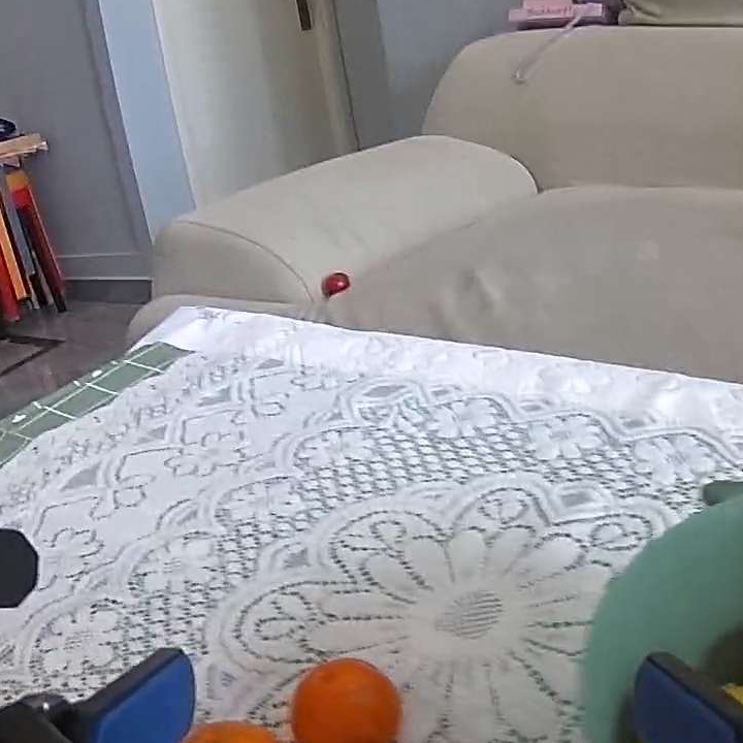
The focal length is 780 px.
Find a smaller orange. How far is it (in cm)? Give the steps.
Position in the image: (345, 706)
Endpoints: (291, 728), (397, 690)
Size in pixels = √((397 - 291)² + (728 - 690)²) = 113 px
Physical size ≈ 4.3 cm
Distance from the camera = focal length × physical size / size in pixels = 780 × 4.3 / 113 = 29.7 cm
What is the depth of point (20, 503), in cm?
52.9
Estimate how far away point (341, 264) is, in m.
0.937
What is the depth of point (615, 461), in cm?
45.7
